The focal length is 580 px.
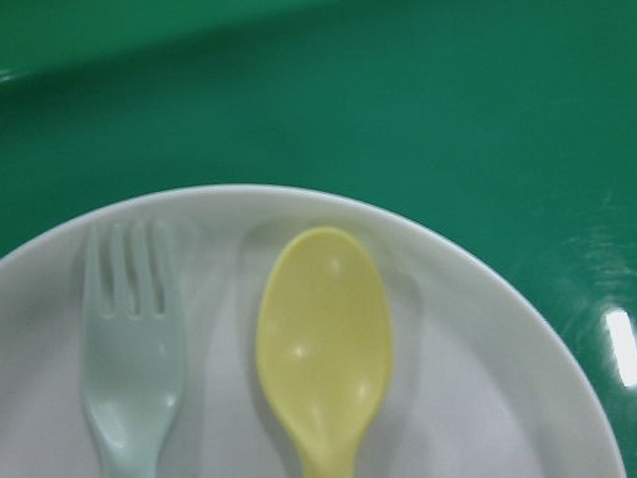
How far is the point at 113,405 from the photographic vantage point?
0.144m

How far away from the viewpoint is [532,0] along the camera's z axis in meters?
0.156

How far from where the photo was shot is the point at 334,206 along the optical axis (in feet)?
0.446

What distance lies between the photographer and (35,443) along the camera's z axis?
147 mm

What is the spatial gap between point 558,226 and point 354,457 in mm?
82

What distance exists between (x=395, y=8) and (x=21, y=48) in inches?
3.81

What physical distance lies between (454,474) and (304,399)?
45 mm

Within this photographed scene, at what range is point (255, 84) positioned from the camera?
153 millimetres

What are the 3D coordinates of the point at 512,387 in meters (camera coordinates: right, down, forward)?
(0.050, 0.038, 0.150)

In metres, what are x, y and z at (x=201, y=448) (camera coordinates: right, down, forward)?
(-0.030, 0.054, 0.150)

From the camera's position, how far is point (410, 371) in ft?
0.497

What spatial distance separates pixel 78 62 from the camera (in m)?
0.149

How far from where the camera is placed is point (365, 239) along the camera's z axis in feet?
0.467

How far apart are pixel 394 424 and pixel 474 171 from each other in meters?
0.071

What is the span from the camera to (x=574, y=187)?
159 millimetres

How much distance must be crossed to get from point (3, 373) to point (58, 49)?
83mm

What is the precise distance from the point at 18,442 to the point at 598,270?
0.524 ft

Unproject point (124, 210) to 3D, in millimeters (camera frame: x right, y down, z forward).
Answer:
(-45, -7, 135)
